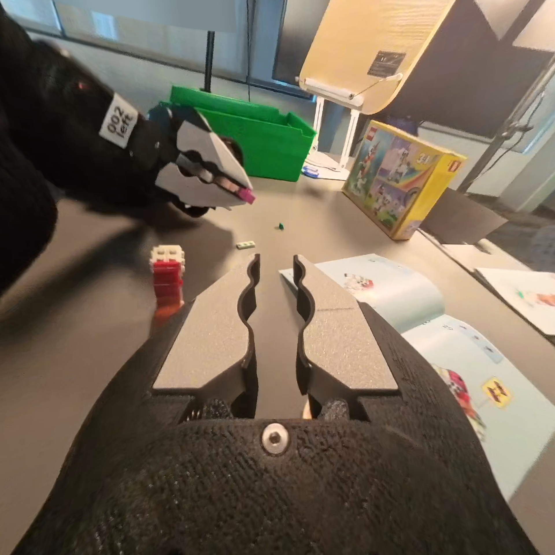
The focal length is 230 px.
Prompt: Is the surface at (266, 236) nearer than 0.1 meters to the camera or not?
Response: no

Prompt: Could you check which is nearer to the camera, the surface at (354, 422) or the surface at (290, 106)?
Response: the surface at (354, 422)

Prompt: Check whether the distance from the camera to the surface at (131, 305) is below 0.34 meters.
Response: yes

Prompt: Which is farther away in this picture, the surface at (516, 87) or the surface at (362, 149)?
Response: the surface at (516, 87)

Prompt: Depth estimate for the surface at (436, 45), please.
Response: 1.251 meters

